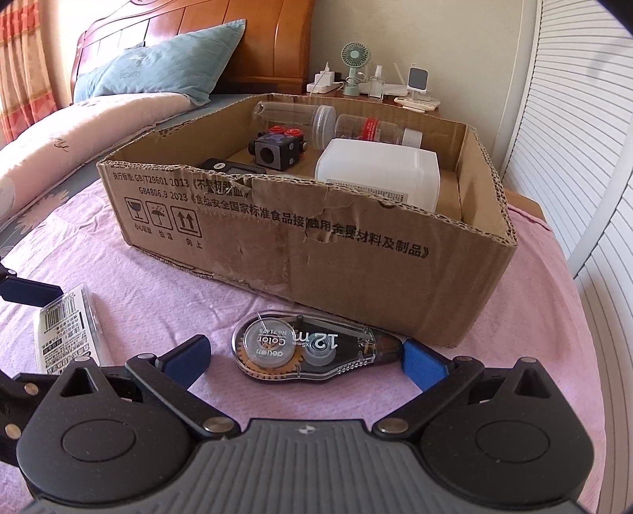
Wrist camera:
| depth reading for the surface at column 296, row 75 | 90 cm |
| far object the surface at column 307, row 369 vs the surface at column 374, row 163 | the surface at column 374, row 163 |
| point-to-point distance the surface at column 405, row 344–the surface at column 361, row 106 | 28 cm |
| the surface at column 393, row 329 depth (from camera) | 15 cm |
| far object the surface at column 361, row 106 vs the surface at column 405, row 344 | the surface at column 361, row 106 |
